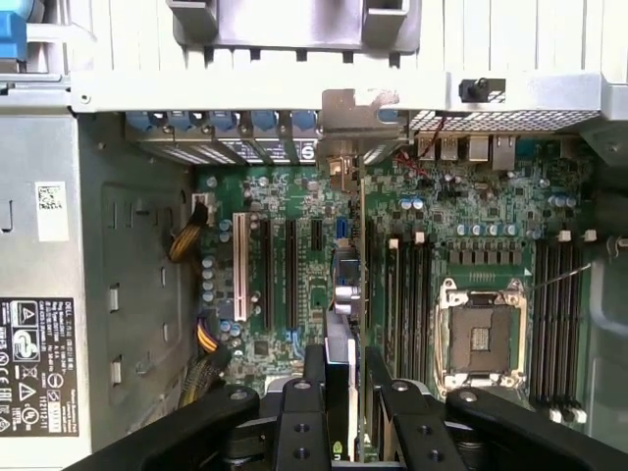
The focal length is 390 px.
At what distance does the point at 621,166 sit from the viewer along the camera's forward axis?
0.28m

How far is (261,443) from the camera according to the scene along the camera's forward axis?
0.10 meters

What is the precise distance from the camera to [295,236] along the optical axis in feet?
1.01

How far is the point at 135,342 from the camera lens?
0.719 ft

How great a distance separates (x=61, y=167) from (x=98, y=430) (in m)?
0.12

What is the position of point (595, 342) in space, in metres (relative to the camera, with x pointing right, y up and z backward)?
(0.231, -0.084, -0.312)

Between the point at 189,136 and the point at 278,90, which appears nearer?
the point at 278,90

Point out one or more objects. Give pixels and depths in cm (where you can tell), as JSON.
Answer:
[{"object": "empty processor socket", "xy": [480, 339], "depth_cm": 31.9}, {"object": "gpu", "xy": [345, 285]}]

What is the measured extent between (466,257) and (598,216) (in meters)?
0.11

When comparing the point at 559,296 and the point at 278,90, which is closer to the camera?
the point at 278,90

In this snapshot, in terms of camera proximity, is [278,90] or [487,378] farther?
[487,378]

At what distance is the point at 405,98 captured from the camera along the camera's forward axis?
0.522ft

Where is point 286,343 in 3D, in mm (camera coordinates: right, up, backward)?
(-23, -86, -321)

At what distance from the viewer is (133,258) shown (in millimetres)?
218

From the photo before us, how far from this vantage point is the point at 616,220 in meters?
0.29

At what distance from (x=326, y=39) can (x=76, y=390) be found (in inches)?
11.90

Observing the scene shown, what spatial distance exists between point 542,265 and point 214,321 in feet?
0.89

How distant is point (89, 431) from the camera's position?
6.90 inches
